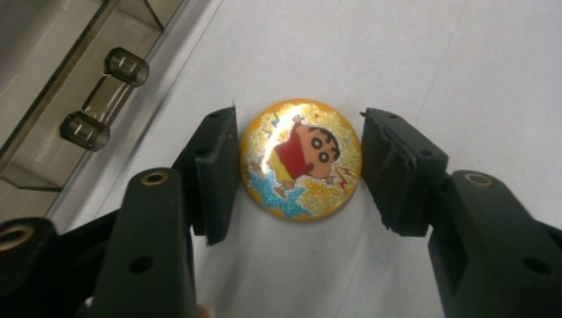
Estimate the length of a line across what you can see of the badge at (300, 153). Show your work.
True span ≈ 4.3 cm
Edges: (300, 100), (300, 220)
Span in the image = 220 - 100 = 120 px
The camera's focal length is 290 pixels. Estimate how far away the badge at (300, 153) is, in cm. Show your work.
Distance from the camera = focal length × true span / span in the image = 290 × 4.3 / 120 = 10.4 cm
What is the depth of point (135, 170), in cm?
10.3
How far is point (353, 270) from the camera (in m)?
0.099
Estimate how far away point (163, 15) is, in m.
0.108
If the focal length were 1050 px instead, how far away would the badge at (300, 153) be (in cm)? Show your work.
Distance from the camera = focal length × true span / span in the image = 1050 × 4.3 / 120 = 37.6 cm
